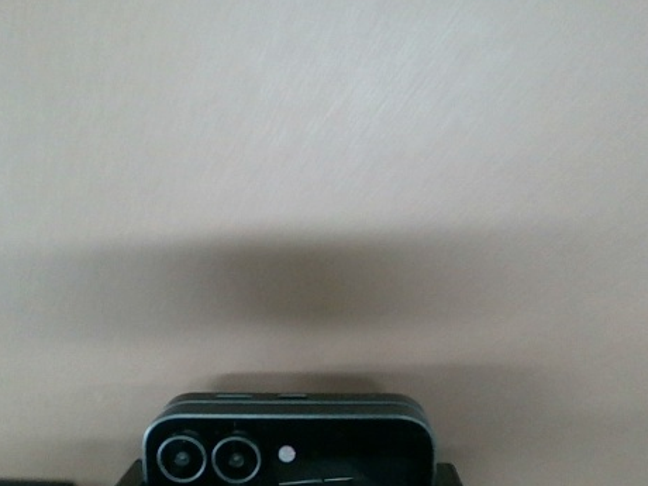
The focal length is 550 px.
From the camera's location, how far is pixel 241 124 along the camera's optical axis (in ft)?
0.54

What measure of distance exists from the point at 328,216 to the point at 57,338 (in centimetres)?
9.6

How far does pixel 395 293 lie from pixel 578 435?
78mm

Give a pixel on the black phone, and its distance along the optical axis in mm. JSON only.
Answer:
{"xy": [288, 466], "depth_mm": 130}

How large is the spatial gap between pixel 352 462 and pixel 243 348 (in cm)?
5.8

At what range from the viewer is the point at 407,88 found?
164mm

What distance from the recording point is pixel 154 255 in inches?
6.72

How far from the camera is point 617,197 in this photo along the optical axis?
16.6 cm

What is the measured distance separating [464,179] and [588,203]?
3.9 cm

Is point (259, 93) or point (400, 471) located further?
point (259, 93)

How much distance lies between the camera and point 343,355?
0.17 metres

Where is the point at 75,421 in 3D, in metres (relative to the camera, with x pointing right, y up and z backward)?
(-0.083, -0.059, -0.178)

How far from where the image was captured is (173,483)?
0.13 metres

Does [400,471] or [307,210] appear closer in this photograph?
[400,471]

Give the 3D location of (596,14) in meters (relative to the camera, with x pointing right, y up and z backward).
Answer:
(0.079, 0.066, -0.160)

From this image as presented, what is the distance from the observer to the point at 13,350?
0.17m

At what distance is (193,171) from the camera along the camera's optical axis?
167mm
